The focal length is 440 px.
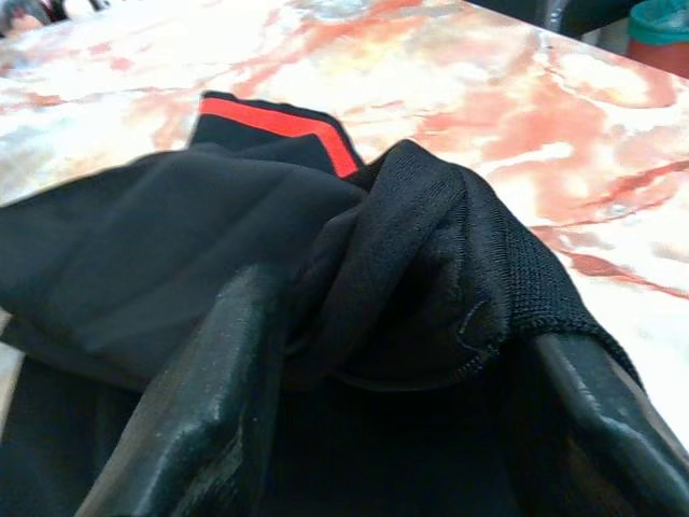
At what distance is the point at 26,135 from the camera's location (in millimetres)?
359

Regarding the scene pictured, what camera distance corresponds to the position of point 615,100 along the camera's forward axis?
266 millimetres

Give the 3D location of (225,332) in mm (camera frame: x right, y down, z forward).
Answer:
(-18, 11, 65)

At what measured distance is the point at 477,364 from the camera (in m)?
0.07

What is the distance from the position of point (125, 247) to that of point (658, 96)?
303mm

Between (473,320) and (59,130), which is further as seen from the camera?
(59,130)

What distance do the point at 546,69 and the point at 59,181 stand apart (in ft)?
1.13

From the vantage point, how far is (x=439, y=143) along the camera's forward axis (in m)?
0.26

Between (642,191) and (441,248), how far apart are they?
18.8 cm

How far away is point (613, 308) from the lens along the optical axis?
0.548ft

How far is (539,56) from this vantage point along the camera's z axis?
12.47 inches

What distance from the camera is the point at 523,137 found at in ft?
0.83

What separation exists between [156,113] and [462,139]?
0.797ft

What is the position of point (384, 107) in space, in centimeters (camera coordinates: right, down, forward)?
(2.6, -10.4, 29.9)

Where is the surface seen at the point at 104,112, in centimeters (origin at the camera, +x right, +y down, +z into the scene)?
(-20.5, -12.3, 36.6)

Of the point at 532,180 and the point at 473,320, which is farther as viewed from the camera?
the point at 532,180

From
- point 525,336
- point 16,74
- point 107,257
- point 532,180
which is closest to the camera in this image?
point 525,336

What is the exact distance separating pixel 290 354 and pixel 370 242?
0.03 m

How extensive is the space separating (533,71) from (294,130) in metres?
0.18

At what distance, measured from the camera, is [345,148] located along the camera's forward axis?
232 mm

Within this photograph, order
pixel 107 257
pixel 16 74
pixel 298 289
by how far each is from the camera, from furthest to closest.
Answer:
pixel 16 74 > pixel 107 257 > pixel 298 289

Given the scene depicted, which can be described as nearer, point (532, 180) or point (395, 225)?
point (395, 225)

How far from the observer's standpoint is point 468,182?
0.09m
